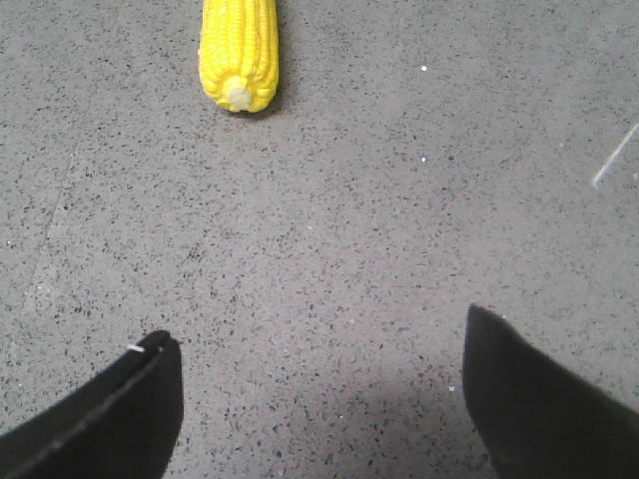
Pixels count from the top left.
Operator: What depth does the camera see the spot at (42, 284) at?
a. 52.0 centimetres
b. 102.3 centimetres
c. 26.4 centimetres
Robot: c
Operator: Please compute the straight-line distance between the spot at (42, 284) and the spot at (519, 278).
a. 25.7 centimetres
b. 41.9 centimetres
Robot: a
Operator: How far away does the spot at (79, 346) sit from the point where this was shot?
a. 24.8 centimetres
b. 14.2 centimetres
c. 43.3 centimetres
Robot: a
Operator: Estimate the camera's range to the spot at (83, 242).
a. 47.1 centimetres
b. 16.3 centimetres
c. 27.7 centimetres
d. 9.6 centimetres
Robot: c
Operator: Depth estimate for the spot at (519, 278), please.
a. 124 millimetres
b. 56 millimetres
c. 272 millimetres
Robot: c
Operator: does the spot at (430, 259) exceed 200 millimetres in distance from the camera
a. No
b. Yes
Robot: b
